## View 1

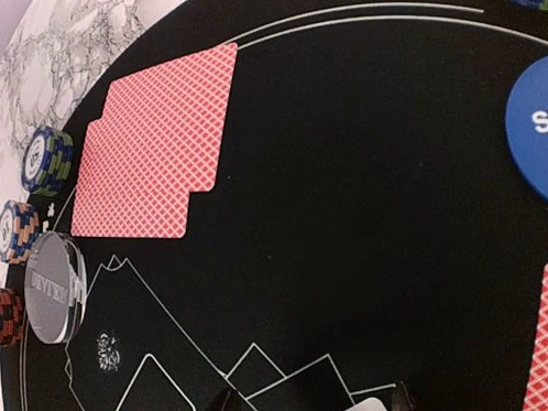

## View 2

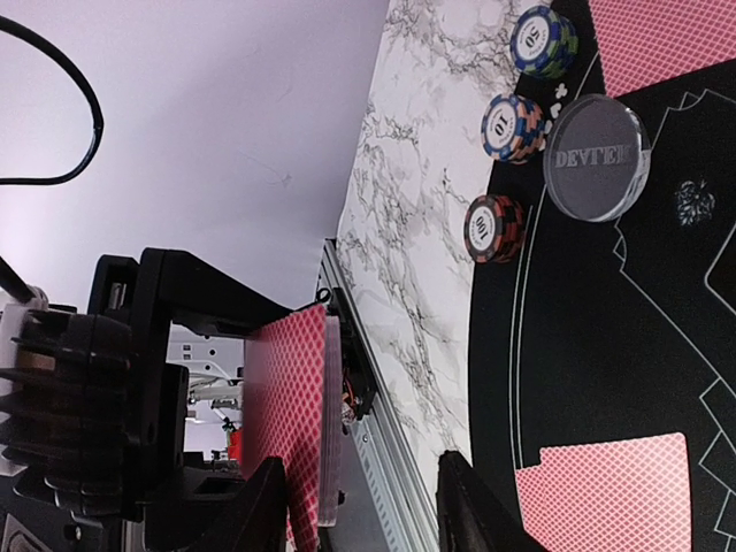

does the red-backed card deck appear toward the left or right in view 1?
Left.
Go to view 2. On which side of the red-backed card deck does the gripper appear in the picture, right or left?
Left.
